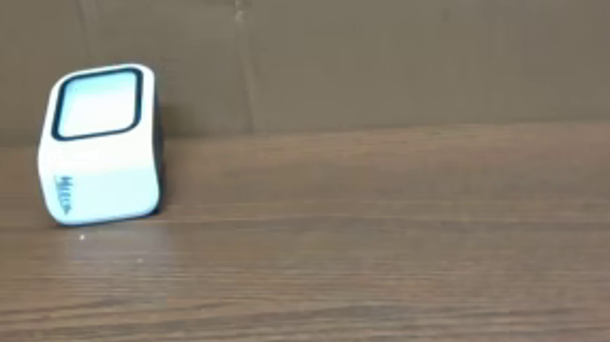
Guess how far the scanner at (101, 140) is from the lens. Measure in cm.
Roughly 52.2 centimeters.
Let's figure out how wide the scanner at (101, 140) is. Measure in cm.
Around 9.2 centimeters across.
